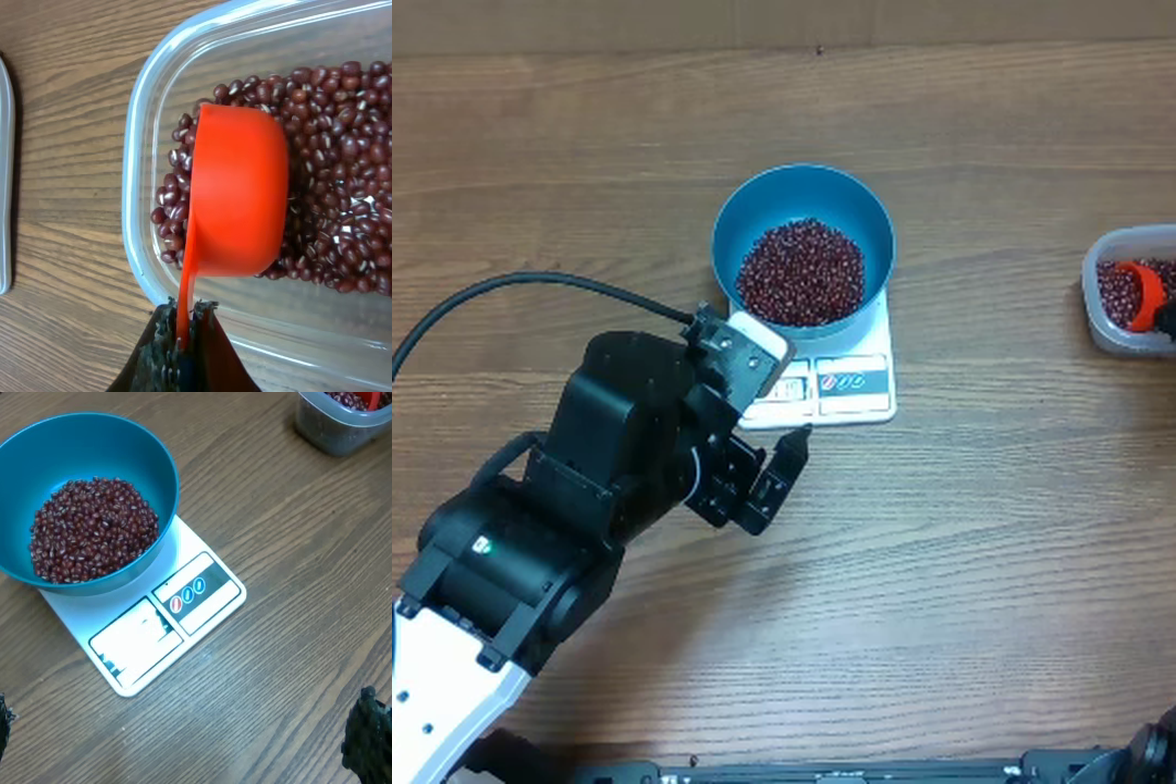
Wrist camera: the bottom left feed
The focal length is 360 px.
(1) How far in the gripper's pointing direction does the scale near 148,635 lie beyond the fingertips?
Solution: ~20.1 cm.
(2) What's the sideways correction so the jaws line up with the bowl near 4,486?
Solution: 15.6 cm to the left.
(3) How far is the bowl near 4,486 beyond where the jaws currently end, along the gripper axis?
Solution: ~24.7 cm.
